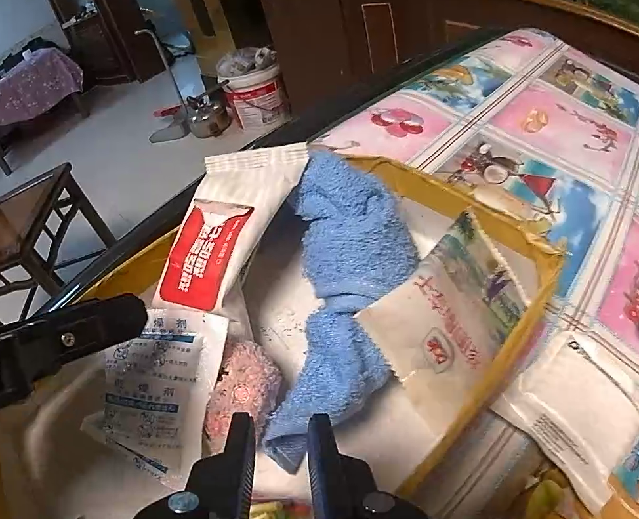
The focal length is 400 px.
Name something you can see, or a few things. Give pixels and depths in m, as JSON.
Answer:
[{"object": "blue towel", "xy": [344, 270], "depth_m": 0.177}, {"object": "white pillow pack", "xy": [580, 415], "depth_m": 0.150}, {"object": "printed white packet", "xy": [456, 329], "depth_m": 0.165}, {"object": "red-and-white tissue pack", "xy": [206, 257], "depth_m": 0.202}, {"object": "pink pouch", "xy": [243, 388], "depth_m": 0.165}, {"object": "wooden chair", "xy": [16, 231], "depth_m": 0.908}]

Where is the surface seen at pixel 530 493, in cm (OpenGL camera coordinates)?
(9.6, -9.7, -13.9)

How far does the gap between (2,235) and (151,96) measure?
2.200m

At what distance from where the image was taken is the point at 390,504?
7.2cm

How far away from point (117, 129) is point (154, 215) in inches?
103.21

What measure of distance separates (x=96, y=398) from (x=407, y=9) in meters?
1.475

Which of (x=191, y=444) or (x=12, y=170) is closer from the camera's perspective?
(x=191, y=444)

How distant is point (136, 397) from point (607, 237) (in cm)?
30.4

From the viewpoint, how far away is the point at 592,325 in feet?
0.621

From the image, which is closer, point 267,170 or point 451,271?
point 451,271

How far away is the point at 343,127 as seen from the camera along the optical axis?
13.45 inches

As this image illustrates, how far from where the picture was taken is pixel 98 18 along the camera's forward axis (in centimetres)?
275.2

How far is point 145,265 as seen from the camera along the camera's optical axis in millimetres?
225

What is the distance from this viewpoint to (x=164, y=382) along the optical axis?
16.9cm

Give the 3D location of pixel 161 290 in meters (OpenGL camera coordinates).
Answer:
(-0.084, -0.015, -0.205)

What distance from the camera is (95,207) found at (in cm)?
180.3

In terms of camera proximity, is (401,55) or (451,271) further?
(401,55)

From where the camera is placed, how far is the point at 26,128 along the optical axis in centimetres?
295.7
